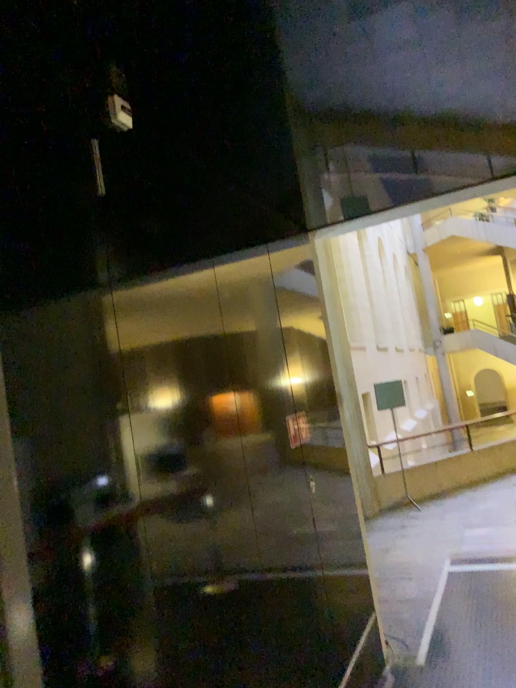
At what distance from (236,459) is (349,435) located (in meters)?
1.85

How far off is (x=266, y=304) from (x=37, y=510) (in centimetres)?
178

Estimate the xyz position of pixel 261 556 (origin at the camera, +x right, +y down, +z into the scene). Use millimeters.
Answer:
(15, 859, 2230)

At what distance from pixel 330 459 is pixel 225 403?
1547mm

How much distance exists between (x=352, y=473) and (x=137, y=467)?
8.39 ft

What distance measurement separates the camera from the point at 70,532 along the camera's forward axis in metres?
1.29

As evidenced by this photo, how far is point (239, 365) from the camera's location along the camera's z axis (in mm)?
2420

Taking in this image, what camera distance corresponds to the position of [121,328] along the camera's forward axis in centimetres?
166

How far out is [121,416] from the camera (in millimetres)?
1591

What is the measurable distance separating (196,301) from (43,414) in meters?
0.93

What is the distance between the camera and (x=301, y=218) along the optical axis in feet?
12.8

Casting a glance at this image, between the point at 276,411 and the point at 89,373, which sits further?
the point at 276,411

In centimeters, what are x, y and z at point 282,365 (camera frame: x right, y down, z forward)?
(14, 15, 303)

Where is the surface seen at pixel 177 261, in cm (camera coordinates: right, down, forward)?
(-29, -27, 206)

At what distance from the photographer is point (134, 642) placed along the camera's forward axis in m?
1.45

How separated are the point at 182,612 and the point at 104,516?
1.54ft

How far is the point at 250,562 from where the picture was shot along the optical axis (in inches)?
84.4

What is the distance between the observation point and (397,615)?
4500 mm

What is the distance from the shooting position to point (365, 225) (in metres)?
3.80
